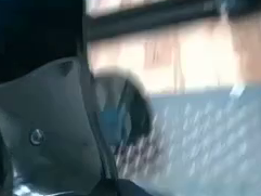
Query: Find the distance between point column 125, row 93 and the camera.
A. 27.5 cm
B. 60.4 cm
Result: A
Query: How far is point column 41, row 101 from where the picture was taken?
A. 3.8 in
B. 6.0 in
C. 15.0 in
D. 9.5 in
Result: B
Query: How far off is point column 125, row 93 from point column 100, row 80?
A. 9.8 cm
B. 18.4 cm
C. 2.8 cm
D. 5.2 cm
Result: C
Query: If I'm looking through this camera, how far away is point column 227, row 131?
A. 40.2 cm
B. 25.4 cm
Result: B
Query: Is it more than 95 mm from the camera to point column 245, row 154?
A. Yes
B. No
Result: A
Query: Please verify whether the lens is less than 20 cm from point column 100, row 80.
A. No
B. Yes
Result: A
